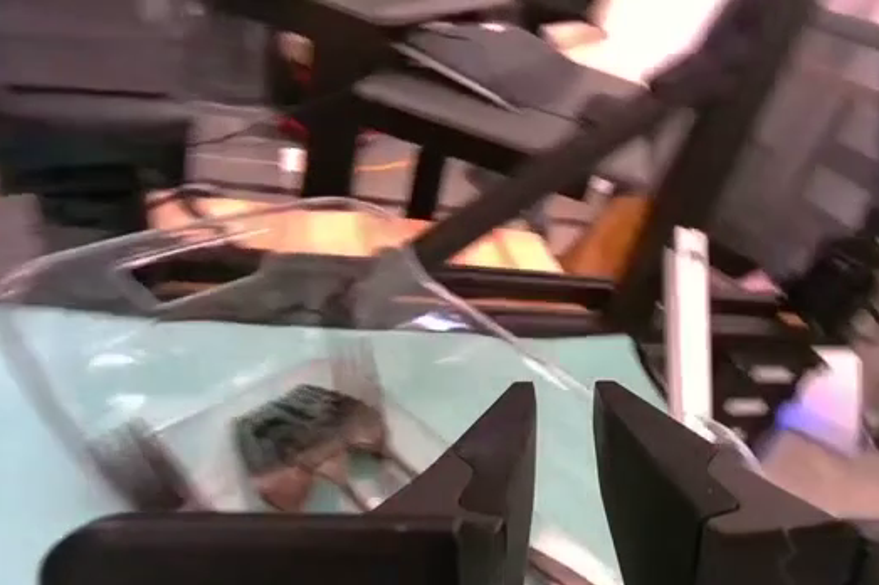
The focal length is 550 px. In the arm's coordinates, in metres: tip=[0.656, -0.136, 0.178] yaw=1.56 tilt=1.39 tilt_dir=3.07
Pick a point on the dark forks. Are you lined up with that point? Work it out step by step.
Dark forks: at (305, 427)
Where the gripper would land, going straight down: below the image
Error right in the image ≈ -0.078 m
Error up in the image ≈ 0.129 m
Image right, in the arm's axes = (cos(yaw), sin(yaw)) = (cos(1.56), sin(1.56)) = (0.011, 1.000)
Image up, in the arm's axes = (-sin(yaw), cos(yaw)) = (-1.000, 0.011)
Move = error right × image right + error up × image up = -0.078 × (0.011, 1.000) + 0.129 × (-1.000, 0.011) = (-0.130, -0.077) m
Goal = tip + move = (0.656, -0.136) + (-0.130, -0.077) = (0.526, -0.213) m
Length of the move = √((-0.130)² + (-0.077)²) = 0.151 m
Lined up (within 0.02 m)? 0.151 ≥ 0.02, so no
